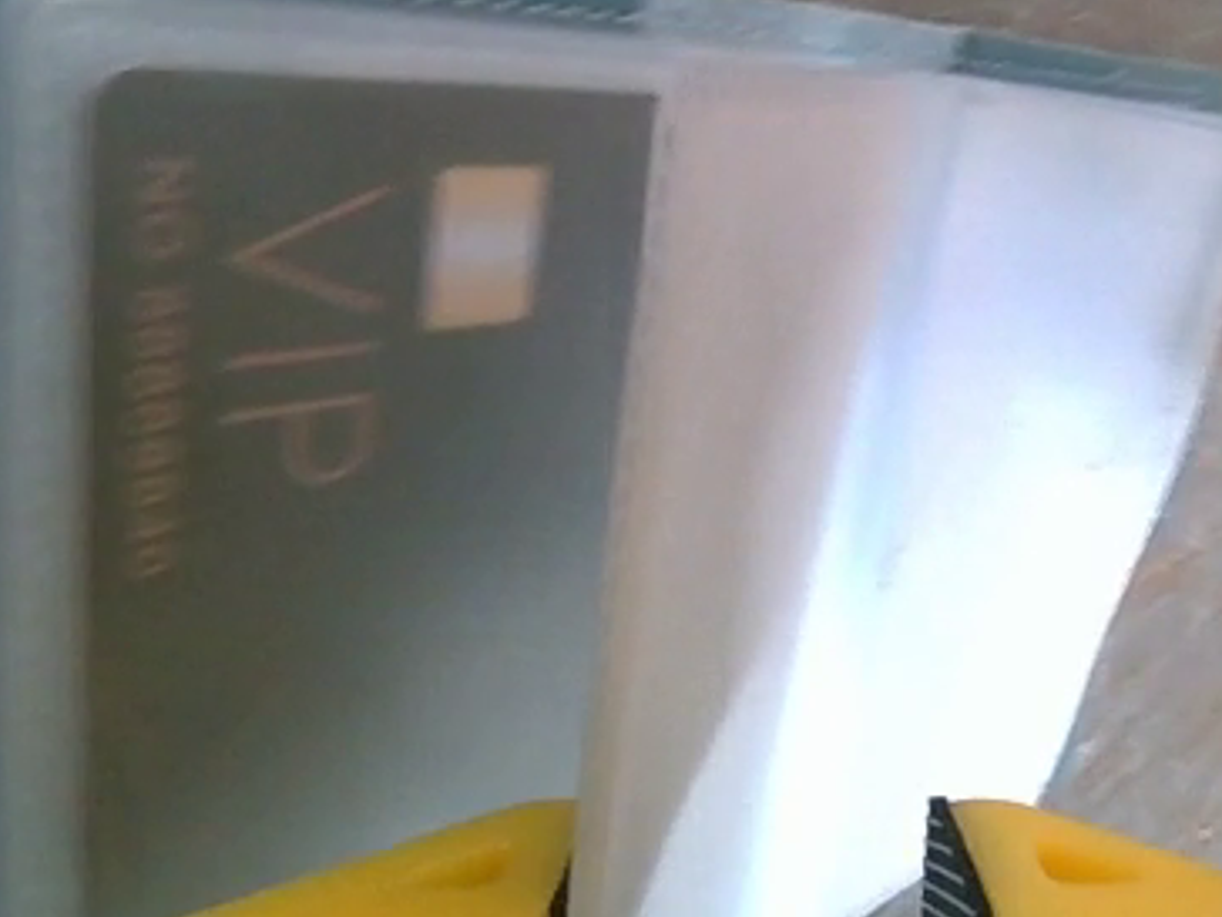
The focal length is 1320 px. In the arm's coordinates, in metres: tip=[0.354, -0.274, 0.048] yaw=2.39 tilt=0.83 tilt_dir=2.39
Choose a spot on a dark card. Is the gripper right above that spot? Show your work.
Dark card: at (360, 283)
Spot straight below the gripper: (548, 704)
Error right in the picture ≈ -0.011 m
Error up in the picture ≈ 0.041 m
Picture right, in the arm's axes = (cos(yaw), sin(yaw)) = (cos(2.39), sin(2.39)) = (-0.731, 0.683)
Picture up, in the arm's axes = (-sin(yaw), cos(yaw)) = (-0.683, -0.731)
Move = error right × picture right + error up × picture up = -0.011 × (-0.731, 0.683) + 0.041 × (-0.683, -0.731) = (-0.020, -0.037) m
Goal = tip + move = (0.354, -0.274) + (-0.020, -0.037) = (0.334, -0.311) m
Distance to move = √((-0.020)² + (-0.037)²) = 0.042 m
Lined up (within 0.02 m)? 0.042 ≥ 0.02, so no
